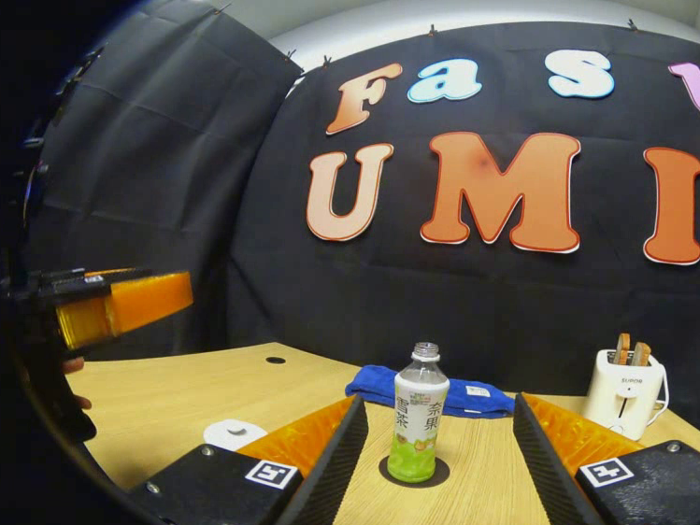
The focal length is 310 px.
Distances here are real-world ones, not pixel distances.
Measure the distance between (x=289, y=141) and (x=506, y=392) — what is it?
1.23m

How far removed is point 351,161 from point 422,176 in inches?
10.59

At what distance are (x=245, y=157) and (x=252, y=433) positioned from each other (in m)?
1.15

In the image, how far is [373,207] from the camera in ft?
2.53

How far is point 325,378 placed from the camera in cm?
64.7

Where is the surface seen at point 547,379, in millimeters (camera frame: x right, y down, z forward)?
(396, 287, 484)

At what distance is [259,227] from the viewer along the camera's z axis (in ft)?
3.49

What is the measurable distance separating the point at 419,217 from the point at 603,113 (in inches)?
22.57

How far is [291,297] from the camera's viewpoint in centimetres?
91.6

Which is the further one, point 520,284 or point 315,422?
point 520,284

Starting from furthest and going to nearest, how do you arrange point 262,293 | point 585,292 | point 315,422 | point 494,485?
1. point 262,293
2. point 585,292
3. point 494,485
4. point 315,422

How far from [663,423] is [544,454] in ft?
1.81

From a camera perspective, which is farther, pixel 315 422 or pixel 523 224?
pixel 523 224

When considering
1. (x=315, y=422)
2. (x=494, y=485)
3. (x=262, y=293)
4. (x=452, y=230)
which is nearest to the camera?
(x=315, y=422)

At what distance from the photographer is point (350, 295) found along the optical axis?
78.5 centimetres

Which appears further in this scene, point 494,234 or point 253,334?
point 253,334

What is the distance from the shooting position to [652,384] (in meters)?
0.23

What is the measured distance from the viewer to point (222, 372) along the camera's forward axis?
0.62m

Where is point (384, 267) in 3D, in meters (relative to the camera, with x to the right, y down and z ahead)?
(0.084, 0.014, 0.734)

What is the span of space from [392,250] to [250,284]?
0.57 m

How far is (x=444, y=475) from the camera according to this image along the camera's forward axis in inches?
10.79

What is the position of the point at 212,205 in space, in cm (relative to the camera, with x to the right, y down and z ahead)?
(-52.6, -23.1, 102.6)

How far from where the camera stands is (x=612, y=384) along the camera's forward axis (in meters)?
0.28
